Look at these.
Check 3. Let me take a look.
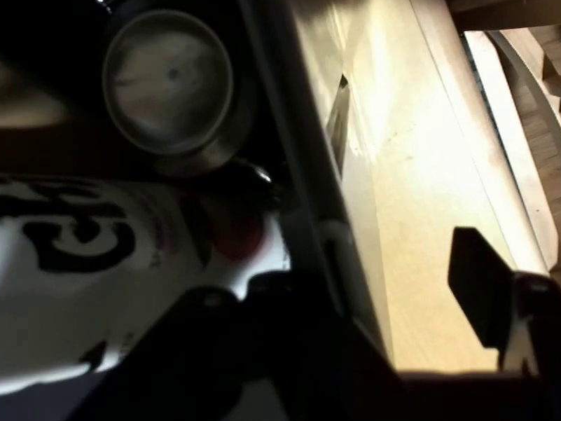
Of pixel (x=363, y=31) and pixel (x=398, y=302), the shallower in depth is pixel (x=363, y=31).
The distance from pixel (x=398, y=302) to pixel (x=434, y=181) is 5.2 in.
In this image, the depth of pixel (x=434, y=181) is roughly 18.5 in.
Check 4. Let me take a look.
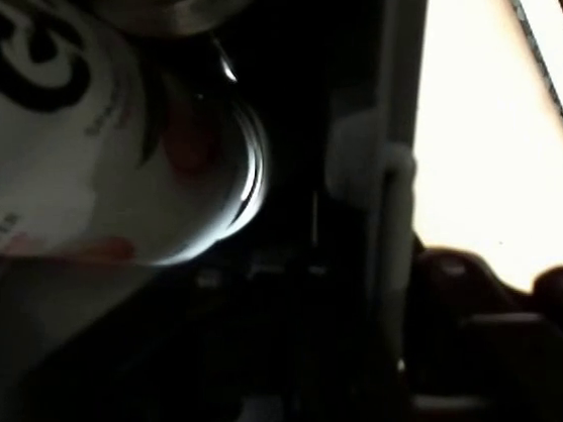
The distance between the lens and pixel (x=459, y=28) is 17.9 in.
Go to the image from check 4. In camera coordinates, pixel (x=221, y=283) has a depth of 4.7 in.
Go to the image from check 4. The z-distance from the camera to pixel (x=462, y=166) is 19.1 in.
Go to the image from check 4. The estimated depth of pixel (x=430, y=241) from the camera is 20.0 in.
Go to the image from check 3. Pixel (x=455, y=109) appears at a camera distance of 17.4 in.
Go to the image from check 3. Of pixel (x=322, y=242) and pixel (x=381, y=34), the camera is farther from pixel (x=381, y=34).
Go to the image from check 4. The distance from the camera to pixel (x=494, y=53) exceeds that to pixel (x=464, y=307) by 13.3 in.
